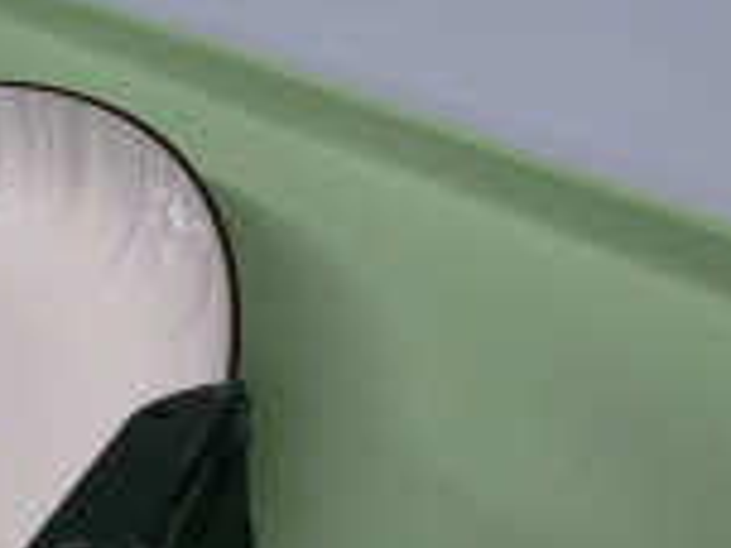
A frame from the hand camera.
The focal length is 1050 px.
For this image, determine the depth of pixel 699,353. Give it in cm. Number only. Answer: 18.4
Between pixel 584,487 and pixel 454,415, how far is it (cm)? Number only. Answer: 2.8
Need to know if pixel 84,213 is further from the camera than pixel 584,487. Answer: Yes
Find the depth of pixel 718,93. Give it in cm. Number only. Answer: 22.9
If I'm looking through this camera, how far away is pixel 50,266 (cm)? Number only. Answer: 23.0
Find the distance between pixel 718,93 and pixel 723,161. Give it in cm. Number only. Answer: 2.1
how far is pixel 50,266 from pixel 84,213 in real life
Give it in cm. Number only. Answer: 1.4
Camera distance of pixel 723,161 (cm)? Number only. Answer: 21.6
